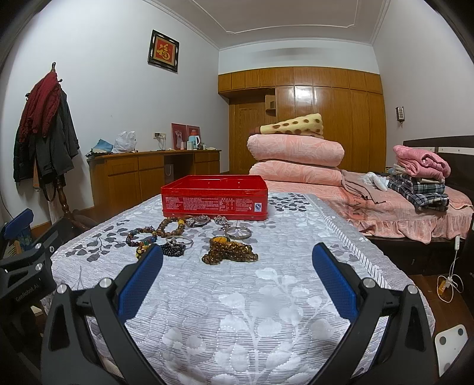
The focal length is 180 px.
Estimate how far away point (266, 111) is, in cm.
363.1
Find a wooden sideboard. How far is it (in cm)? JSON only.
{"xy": [127, 179], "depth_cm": 153.5}
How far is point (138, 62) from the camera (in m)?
1.684
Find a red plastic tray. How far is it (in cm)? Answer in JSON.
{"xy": [234, 197], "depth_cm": 38.3}
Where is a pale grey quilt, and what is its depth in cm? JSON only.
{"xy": [264, 321], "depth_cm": 13.4}
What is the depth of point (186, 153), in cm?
229.6
